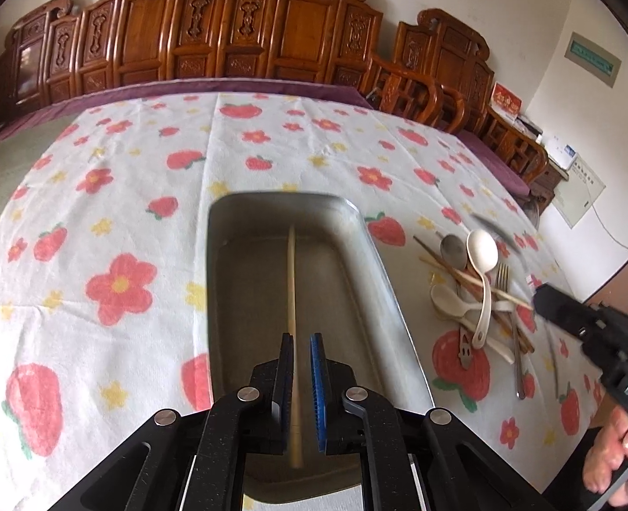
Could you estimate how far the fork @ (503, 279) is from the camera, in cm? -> 31.1
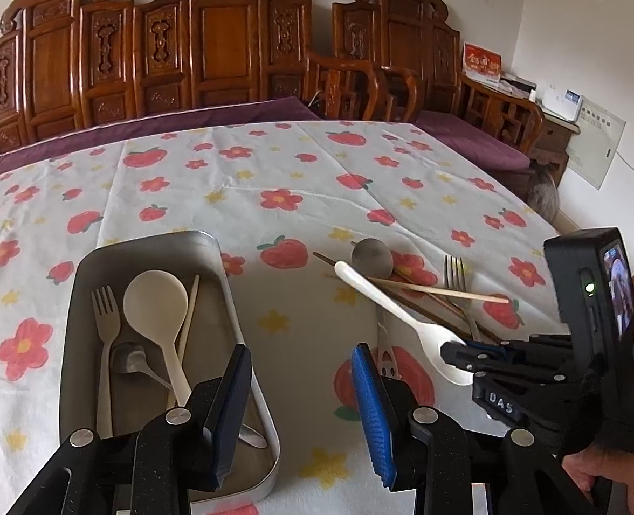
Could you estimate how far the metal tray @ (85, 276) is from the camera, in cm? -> 22.3
